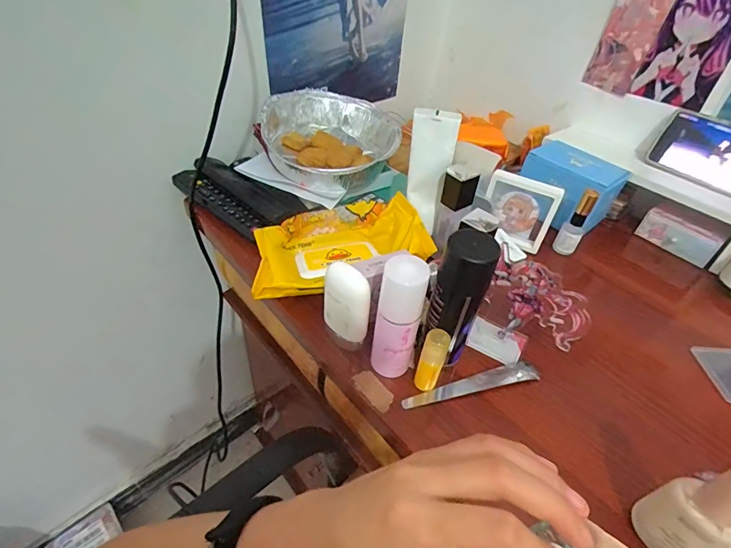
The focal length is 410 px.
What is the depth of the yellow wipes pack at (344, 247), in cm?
48.3
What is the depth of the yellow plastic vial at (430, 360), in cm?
36.9
